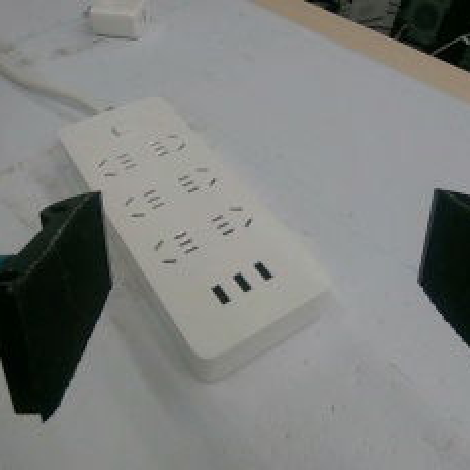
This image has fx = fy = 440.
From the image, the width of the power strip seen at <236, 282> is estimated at 8.2 centimetres.
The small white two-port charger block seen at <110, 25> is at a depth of 45.5 centimetres.
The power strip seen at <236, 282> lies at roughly 23.4 centimetres from the camera.
